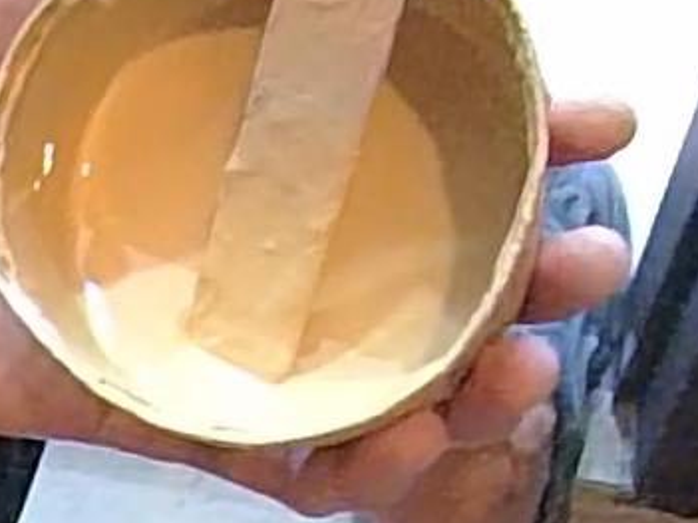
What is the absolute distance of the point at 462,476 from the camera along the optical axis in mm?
570

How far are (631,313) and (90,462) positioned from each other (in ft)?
0.99

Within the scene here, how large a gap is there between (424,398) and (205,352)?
0.04 metres

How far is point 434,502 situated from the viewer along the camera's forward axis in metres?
0.58

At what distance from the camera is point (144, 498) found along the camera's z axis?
0.73 m

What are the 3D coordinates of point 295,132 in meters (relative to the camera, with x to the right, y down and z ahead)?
(-0.009, -0.020, 0.208)

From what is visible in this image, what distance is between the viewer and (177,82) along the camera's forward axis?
0.24 meters

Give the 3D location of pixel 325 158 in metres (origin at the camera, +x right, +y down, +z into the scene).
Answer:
(-0.004, -0.016, 0.207)

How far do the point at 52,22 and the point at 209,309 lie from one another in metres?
0.05

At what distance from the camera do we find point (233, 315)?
21.9 centimetres

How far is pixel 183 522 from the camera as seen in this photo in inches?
28.44

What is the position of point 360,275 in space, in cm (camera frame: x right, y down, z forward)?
(0.2, 0.2, 22.6)

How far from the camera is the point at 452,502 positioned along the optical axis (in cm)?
57.7

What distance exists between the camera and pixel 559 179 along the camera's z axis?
2.272 ft

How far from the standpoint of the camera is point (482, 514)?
0.59 metres

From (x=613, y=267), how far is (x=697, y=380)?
415 millimetres
